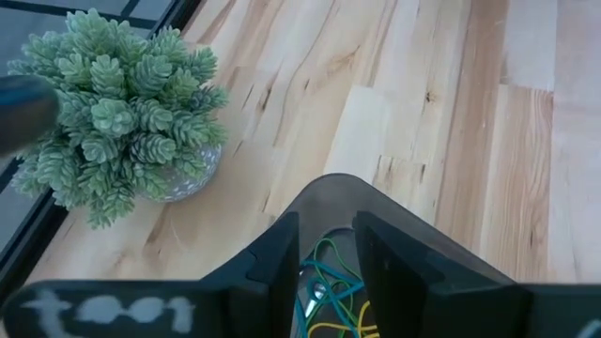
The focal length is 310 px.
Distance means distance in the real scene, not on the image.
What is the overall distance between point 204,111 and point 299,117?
0.348 feet

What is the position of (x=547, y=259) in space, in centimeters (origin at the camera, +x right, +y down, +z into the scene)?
(17.5, 6.2, 21.5)

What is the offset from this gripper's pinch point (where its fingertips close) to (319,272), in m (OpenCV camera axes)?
(0.003, 0.057, 0.121)

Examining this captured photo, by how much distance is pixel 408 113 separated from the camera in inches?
11.10

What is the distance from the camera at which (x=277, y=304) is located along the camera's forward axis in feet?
0.195

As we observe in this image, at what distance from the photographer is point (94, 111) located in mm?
158

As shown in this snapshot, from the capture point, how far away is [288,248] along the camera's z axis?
0.251ft

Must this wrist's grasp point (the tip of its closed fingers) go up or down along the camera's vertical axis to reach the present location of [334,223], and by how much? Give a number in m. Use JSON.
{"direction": "down", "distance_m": 0.021}

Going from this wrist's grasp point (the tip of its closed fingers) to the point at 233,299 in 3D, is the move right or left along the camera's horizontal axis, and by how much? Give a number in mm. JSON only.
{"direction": "left", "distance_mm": 18}

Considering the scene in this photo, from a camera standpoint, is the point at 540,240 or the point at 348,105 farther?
the point at 348,105

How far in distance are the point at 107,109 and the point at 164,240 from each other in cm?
14.4

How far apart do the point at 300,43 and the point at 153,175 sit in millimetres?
224

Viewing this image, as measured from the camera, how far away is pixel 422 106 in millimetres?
283

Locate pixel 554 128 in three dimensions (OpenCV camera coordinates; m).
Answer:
(0.213, -0.037, 0.254)

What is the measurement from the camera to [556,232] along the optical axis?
0.221 meters

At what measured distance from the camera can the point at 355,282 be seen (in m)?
0.225

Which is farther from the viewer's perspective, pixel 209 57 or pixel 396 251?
pixel 209 57

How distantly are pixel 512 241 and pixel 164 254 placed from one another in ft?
0.910

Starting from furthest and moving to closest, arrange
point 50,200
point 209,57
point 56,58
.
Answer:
point 50,200
point 209,57
point 56,58

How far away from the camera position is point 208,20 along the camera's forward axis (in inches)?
15.03

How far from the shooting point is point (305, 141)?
0.287 meters

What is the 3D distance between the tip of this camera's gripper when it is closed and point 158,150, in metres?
0.126

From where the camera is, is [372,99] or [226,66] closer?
[372,99]

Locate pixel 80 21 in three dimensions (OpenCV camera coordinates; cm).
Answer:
(-13.1, -8.9, 17.7)

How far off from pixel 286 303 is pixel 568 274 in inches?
9.33

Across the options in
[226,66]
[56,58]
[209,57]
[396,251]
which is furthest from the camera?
[226,66]

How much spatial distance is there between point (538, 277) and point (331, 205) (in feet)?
0.509
